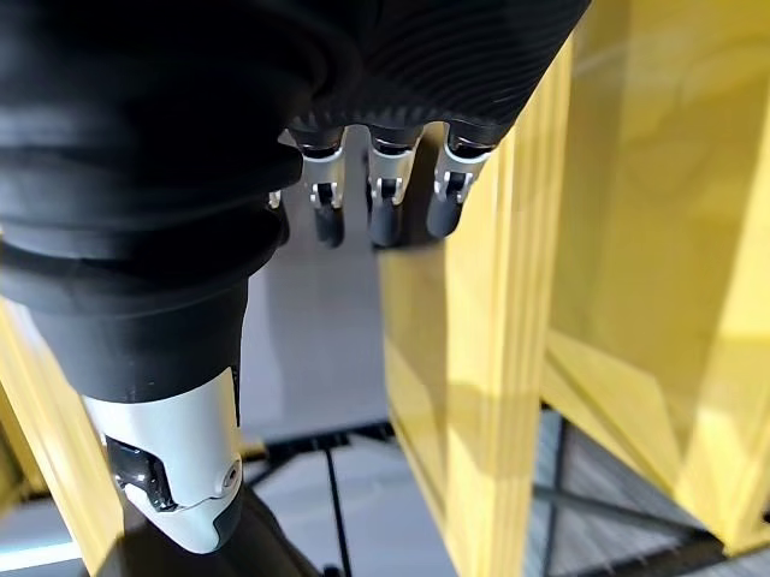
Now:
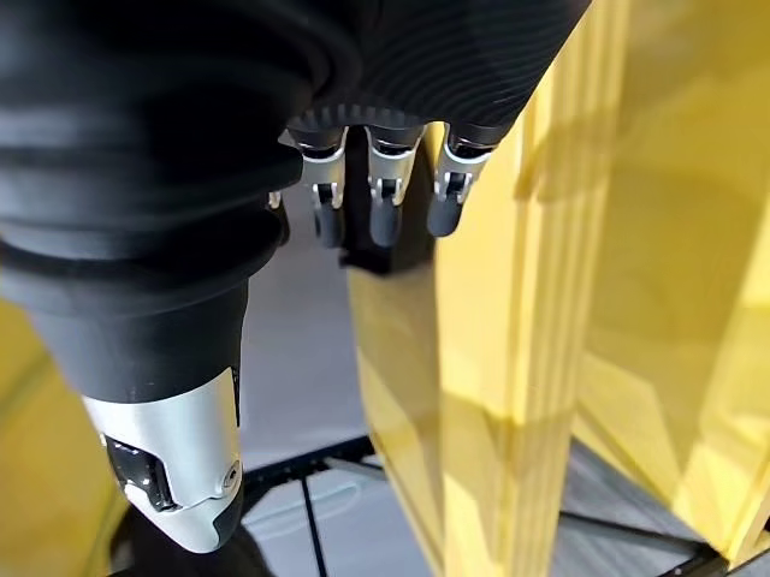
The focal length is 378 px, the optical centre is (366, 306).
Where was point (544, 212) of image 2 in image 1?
[512, 218]
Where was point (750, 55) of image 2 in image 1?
[731, 80]
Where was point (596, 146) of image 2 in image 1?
[550, 168]
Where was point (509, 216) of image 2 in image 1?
[490, 219]
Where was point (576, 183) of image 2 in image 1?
[537, 195]
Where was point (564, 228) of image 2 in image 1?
[530, 229]
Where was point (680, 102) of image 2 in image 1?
[673, 121]
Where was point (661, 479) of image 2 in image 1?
[664, 468]
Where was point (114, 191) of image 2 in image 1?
on the gripper
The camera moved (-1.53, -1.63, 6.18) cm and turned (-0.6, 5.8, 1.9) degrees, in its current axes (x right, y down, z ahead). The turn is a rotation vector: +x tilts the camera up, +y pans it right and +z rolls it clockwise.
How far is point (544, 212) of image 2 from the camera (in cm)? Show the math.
Same point in image 1: (512, 218)
Lens distortion: small
Corrected for the turn = (512, 218) rotated by (0.6, -5.8, -1.9) degrees = (467, 213)
Disparity in x = 467 - 544 = -77 px
Pixels from centre = 467 - 366 = 101 px
Depth = (focal length · move right - pixels from centre · move ahead) / disparity = (378 · (-1.53) - 101 · 6.18) / (-77) = (-578.34 - 624.18) / (-77) = -1202.52 / (-77) = 15.6 cm
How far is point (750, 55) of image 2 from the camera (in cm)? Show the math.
Same point in image 1: (731, 80)
Lens distortion: too large to triangulate
Depth ≈ 24.9 cm
